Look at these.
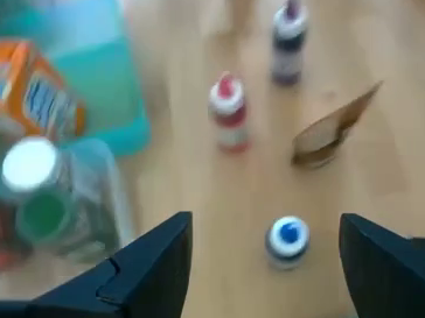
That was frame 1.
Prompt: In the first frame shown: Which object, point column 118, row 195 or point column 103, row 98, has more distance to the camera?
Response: Point column 103, row 98

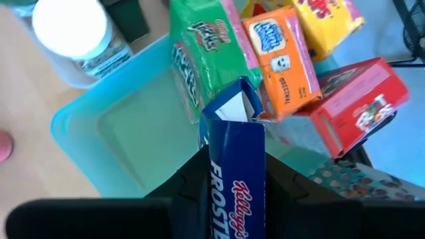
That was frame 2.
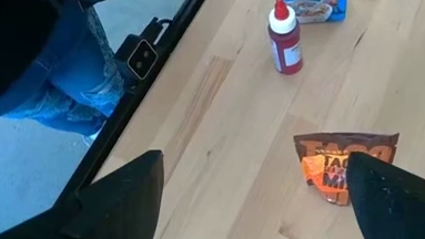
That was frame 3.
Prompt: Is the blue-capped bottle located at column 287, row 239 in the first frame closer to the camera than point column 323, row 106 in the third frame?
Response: Yes

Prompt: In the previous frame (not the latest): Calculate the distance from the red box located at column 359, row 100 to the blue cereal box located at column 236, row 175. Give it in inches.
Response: ~5.0 inches

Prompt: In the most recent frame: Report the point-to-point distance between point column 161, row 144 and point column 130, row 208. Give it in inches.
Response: ~15.0 inches

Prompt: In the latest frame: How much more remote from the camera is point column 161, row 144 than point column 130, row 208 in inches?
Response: ~14.9 inches

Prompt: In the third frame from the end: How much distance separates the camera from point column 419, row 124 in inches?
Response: ~15.8 inches

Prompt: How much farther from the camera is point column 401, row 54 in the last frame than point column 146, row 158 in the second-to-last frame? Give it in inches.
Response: 6.5 inches

